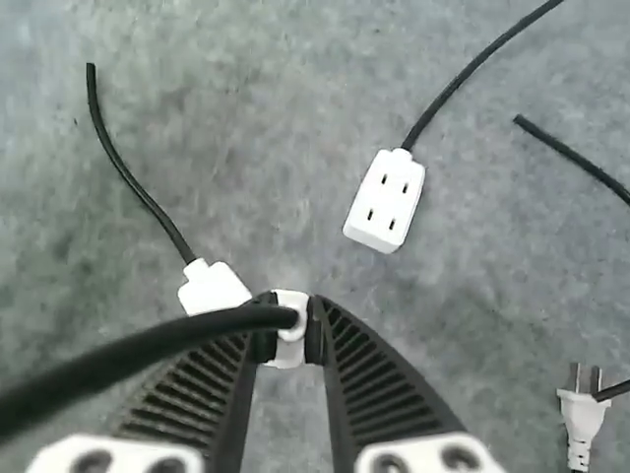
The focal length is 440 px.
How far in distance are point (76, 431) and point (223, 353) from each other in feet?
0.486

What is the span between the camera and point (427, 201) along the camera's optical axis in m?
0.250

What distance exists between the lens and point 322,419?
0.222 m

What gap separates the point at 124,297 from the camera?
22.6cm

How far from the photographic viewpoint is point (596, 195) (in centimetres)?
26.1

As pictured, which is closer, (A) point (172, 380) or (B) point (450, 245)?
(A) point (172, 380)

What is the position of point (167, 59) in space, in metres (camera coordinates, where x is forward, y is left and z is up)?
(0.254, 0.090, 0.101)

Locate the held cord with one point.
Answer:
(129, 360)

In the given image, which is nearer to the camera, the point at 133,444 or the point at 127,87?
the point at 133,444

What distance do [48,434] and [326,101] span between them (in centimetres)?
22.0

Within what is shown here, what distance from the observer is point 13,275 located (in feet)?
0.734

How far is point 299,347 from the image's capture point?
129 millimetres

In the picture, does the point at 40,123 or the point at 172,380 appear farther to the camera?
the point at 40,123

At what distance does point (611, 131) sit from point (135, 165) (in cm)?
28.0

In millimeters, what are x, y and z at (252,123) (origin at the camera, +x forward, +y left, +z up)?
(251, 41, 64)

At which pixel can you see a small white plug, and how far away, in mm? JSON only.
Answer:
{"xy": [286, 340], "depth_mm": 126}

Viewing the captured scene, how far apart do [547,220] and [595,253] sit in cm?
3.2

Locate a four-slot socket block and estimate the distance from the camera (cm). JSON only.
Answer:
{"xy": [386, 200], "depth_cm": 22.7}

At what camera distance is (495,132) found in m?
0.263

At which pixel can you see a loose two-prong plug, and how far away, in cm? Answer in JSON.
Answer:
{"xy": [583, 412], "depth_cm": 22.7}

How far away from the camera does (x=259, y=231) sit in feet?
0.782
